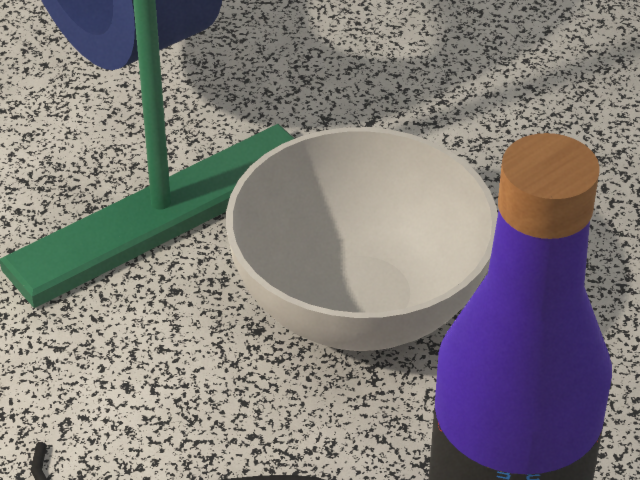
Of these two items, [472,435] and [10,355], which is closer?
[472,435]

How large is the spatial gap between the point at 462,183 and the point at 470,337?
23.2 centimetres

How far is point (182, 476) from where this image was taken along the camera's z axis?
752 mm

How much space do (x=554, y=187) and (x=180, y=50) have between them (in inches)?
17.51

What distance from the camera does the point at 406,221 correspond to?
84.1 cm

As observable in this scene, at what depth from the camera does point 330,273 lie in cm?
83.1

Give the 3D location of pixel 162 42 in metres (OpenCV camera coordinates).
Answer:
(-0.072, -0.090, 0.816)

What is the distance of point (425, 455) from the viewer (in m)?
0.761

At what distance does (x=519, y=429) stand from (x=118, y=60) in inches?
12.34

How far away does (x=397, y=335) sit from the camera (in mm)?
761

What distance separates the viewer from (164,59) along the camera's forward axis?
0.948 metres

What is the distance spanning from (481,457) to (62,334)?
26.5 centimetres

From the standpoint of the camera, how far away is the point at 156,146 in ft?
2.693

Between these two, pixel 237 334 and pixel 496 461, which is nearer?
pixel 496 461

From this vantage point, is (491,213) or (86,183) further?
(86,183)

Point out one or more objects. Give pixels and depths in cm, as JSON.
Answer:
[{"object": "bottle", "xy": [528, 333], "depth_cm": 57.8}]

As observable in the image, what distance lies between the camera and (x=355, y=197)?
0.844m

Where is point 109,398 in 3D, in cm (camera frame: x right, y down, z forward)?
(-9.2, 7.0, 78.2)
